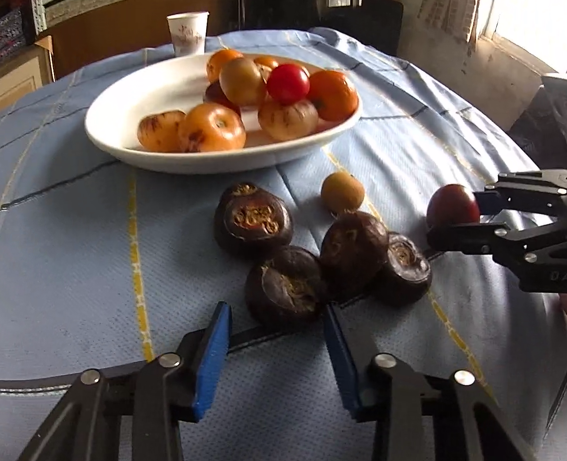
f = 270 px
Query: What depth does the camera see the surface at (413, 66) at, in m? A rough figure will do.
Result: about 0.42 m
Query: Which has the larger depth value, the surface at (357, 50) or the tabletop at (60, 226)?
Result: the surface at (357, 50)
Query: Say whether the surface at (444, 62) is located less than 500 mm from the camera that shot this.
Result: no
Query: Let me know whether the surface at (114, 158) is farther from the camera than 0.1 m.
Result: yes
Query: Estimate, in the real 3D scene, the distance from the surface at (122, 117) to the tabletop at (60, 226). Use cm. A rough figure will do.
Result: about 13 cm
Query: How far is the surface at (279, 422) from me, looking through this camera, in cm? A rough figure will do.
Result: about 10 cm
